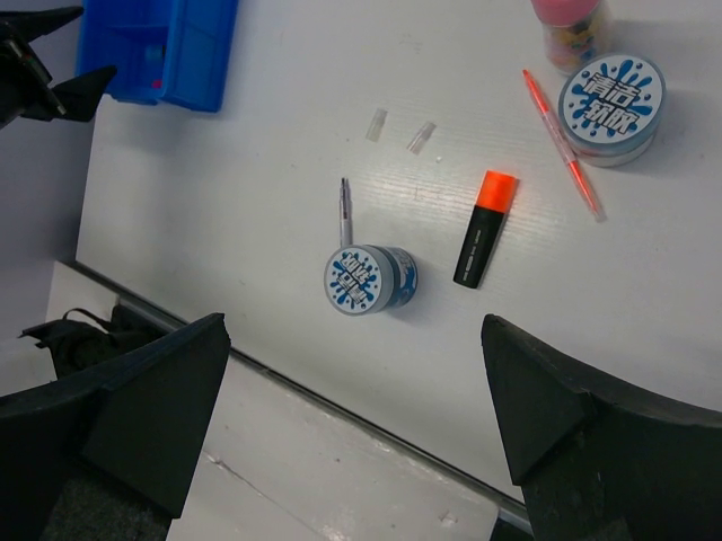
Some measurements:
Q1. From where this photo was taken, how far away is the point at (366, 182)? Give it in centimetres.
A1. roughly 46.5 centimetres

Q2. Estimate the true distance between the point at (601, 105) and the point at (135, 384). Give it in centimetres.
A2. roughly 31.6 centimetres

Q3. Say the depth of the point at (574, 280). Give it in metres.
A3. roughly 0.368 metres

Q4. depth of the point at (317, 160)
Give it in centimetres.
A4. roughly 49.5 centimetres

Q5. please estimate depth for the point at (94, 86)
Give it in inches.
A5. roughly 20.0 inches

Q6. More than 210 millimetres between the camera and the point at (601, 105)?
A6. yes

